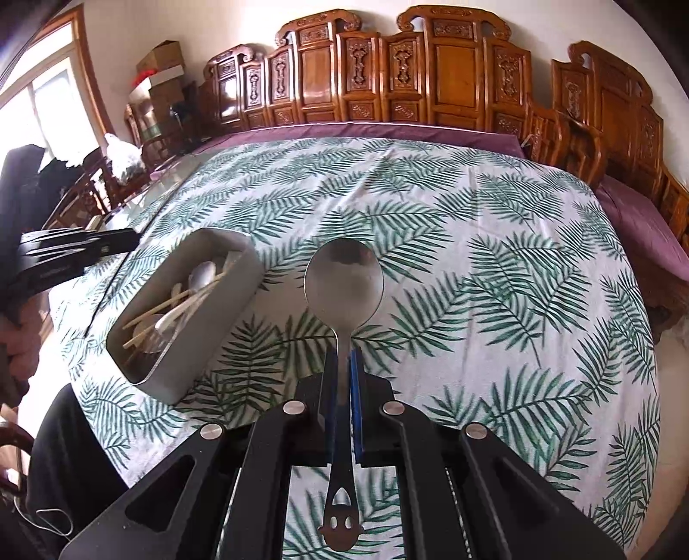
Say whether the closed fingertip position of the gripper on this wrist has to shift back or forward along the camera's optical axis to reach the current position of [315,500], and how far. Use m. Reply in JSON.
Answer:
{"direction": "forward", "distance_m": 0.026}

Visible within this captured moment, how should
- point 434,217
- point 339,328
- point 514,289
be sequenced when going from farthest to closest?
point 434,217, point 514,289, point 339,328

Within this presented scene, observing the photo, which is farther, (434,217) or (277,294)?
(434,217)

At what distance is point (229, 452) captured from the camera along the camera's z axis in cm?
6.4

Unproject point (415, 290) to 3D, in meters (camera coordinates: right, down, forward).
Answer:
(0.076, -0.001, 0.272)

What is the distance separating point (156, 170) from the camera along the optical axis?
1.282m

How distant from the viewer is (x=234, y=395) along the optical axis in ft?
0.725

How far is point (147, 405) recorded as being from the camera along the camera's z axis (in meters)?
0.217

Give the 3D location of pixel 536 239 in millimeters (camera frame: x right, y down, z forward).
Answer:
(273, -72, 296)

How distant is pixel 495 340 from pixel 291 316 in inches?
8.13

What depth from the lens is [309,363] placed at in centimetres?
23.6

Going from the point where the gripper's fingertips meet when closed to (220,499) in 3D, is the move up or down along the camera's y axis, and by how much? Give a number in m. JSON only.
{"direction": "down", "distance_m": 0.020}

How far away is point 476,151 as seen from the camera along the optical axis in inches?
19.28

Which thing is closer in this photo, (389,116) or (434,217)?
(434,217)

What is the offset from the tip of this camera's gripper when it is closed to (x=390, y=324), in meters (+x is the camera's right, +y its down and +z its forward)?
(0.044, -0.004, 0.121)

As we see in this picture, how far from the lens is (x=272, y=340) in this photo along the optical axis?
25.7cm

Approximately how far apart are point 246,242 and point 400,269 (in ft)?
0.585

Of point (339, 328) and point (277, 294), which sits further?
point (277, 294)

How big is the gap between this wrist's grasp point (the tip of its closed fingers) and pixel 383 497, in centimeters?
12.2

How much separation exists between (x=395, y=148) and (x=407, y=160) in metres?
0.080

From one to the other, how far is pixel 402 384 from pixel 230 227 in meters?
0.364

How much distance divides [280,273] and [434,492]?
0.296 m

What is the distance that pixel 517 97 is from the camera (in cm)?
72.6

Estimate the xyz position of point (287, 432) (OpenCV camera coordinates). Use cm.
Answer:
(-1.7, 4.2, 7.0)

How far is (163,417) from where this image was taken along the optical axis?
20.8 cm

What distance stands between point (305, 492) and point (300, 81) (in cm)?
163.4

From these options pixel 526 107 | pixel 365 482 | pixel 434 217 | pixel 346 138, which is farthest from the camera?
pixel 526 107
